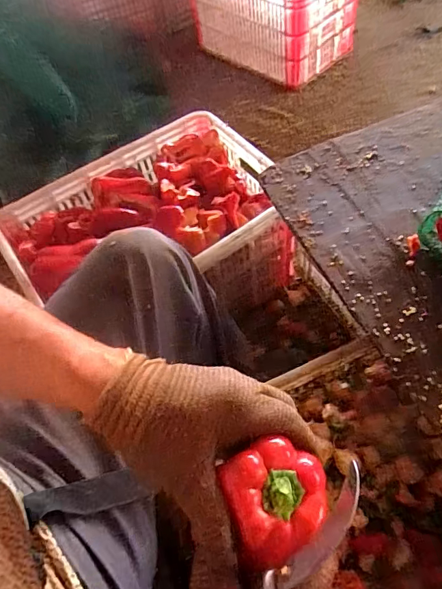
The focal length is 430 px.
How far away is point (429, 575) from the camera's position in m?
0.530

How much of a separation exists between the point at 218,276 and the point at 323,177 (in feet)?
0.856

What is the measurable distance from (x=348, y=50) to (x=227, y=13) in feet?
1.413

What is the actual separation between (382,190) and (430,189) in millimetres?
77

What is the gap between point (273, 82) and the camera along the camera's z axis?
138.9 cm

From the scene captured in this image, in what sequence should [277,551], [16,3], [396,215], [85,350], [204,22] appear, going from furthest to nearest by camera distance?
1. [204,22]
2. [16,3]
3. [396,215]
4. [85,350]
5. [277,551]

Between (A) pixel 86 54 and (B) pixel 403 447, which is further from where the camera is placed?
(A) pixel 86 54

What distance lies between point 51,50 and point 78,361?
1383 mm

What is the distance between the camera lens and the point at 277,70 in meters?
1.383

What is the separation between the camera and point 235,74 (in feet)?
4.679

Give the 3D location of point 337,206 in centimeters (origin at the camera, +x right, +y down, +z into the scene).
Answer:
(19.0, -14.0, 66.9)

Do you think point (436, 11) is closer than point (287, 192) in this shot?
No

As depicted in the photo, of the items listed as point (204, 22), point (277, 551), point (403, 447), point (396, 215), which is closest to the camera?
point (277, 551)

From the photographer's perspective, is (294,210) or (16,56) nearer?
(294,210)

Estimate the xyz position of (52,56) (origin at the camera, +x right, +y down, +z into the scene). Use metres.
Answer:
(-0.496, -0.714, 1.344)

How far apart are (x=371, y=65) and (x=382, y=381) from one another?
1265 mm

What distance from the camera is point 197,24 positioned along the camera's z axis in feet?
4.851

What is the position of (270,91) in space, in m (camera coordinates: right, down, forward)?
(0.166, -0.647, 1.364)

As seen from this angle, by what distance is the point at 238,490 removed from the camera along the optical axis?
10.31 inches

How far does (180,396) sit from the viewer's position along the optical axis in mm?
276

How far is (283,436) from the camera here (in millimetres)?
287

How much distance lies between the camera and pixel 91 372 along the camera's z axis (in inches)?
11.28

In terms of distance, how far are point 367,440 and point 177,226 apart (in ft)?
1.558
